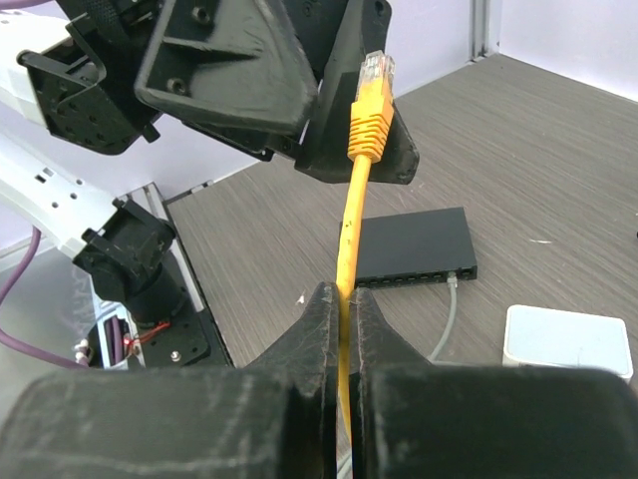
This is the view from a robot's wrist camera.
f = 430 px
I'd like the distance from the camera to point (455, 338). Report lengths in cm. -> 43.0
What's the camera depth reading for point (58, 364) (cm)? -> 53.2
Is it the case that point (497, 65) lies farther from the camera than point (557, 363)? -> Yes.
What's the range from the camera to point (93, 243) (cm)? -> 42.7
Where along the depth axis is point (173, 205), counting from the camera (cm)? -> 72.3
Estimate depth: point (572, 334). Report lengths in cm. -> 37.3
distance point (93, 243) and point (58, 364)
Report lengths in cm. -> 20.1
